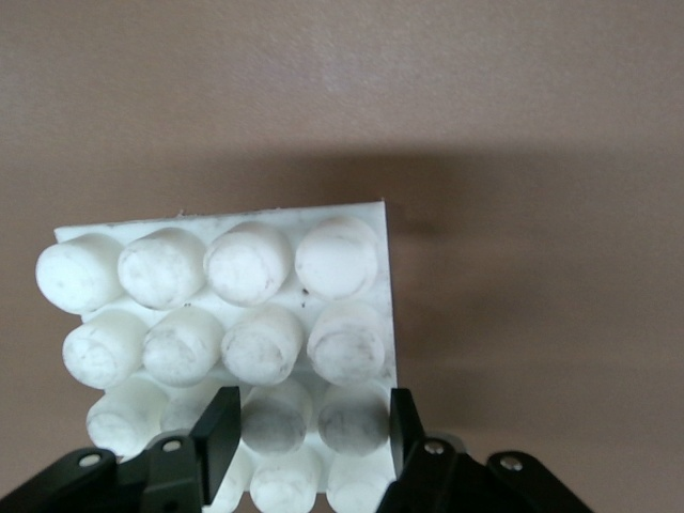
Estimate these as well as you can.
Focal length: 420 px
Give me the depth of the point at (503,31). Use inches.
4.9 in.
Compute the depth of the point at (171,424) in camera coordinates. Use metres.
0.154 m, roughly.
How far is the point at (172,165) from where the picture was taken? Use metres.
Around 0.149 m.
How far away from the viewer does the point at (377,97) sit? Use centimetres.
I'd say 13.4 cm.
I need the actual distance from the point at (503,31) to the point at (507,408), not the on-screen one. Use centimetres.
Somewhere around 13.4 cm.
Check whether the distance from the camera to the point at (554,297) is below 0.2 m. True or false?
True.
